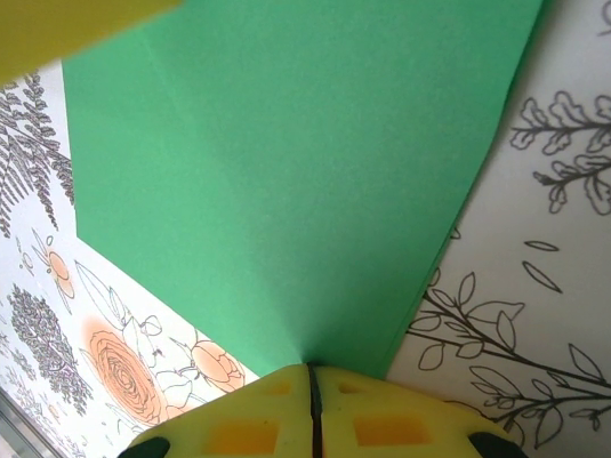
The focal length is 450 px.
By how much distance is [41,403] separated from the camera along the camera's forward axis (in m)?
0.232

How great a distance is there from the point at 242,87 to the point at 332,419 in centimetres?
5.5

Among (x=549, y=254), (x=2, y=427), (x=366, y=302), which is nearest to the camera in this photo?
(x=549, y=254)

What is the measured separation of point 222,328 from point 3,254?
0.124 m

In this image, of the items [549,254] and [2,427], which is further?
[2,427]

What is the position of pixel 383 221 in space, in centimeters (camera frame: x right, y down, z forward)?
(1.2, -0.1, 6.8)

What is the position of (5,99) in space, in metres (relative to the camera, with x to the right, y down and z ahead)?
(-0.086, -0.037, 0.126)

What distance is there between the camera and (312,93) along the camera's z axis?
66mm

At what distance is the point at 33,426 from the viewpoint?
0.865 ft

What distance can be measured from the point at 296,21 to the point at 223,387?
0.091 metres

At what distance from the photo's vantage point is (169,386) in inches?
5.35

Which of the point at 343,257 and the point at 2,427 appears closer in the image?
the point at 343,257

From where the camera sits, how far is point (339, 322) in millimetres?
82

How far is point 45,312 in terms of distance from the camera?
0.574 ft

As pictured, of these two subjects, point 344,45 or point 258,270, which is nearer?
point 344,45

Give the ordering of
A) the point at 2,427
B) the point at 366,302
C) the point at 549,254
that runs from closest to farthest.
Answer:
the point at 549,254 → the point at 366,302 → the point at 2,427

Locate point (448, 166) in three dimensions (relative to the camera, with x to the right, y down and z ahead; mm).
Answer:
(19, -8, 59)

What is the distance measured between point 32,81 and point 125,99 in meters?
0.039

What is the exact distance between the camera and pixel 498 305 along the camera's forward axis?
63mm

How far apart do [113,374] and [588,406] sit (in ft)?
0.479

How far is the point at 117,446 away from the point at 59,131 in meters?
0.136

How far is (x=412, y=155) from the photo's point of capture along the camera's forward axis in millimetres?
61

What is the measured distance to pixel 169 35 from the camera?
7.9cm
